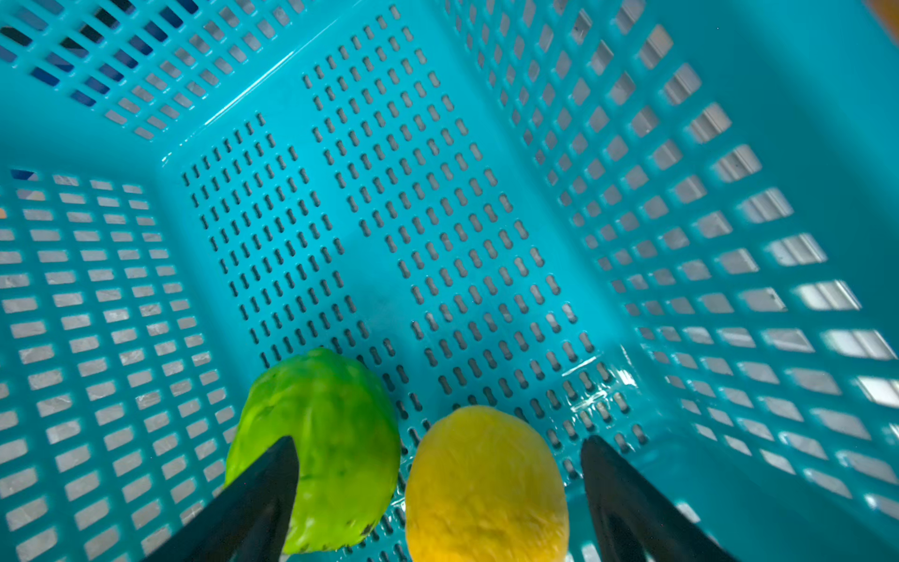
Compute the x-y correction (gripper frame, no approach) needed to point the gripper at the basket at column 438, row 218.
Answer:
The gripper should go 0.2 cm left and 3.7 cm up.
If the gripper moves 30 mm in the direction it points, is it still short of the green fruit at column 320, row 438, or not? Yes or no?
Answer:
no
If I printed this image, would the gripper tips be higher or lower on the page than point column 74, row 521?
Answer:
The gripper tips are higher in the image.
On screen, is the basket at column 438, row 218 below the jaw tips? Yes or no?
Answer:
No.
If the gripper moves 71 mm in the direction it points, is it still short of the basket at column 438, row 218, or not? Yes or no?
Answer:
yes
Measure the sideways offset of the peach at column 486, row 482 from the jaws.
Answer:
My estimate is 1.5 cm right.
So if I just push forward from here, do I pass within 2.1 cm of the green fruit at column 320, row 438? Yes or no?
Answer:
no
